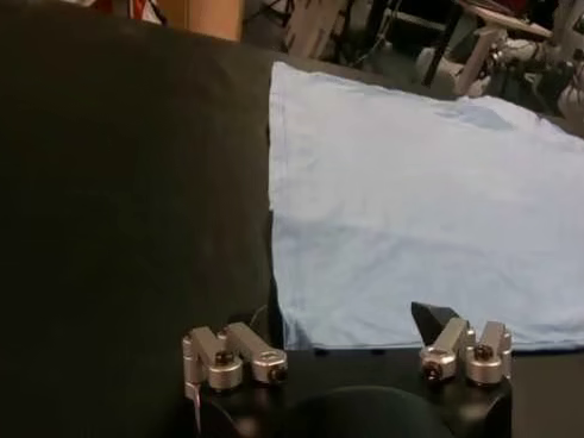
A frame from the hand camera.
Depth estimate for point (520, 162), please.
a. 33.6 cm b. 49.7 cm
b. 49.7 cm
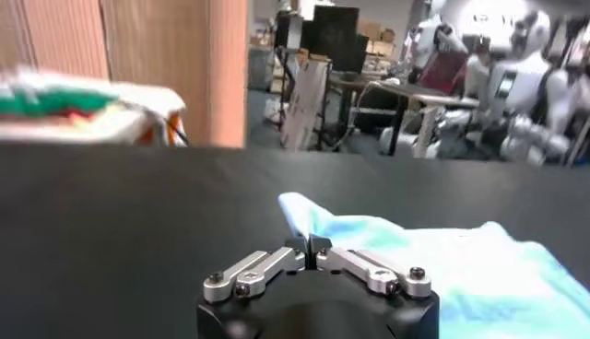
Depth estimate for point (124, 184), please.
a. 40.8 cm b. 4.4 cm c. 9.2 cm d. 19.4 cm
a. 40.8 cm
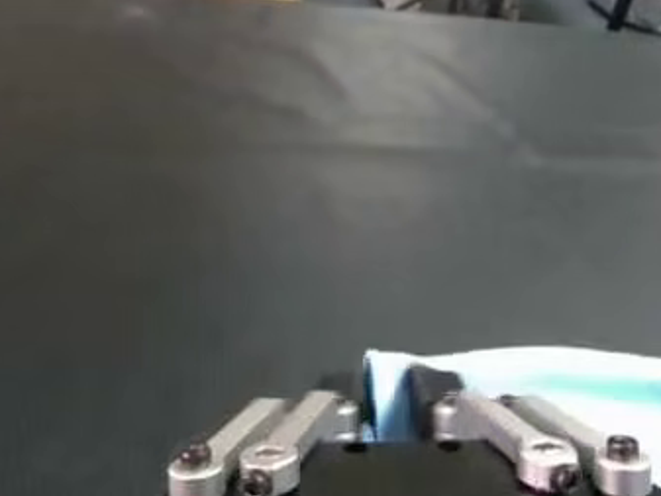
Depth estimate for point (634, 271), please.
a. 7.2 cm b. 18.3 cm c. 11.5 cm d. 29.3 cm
d. 29.3 cm
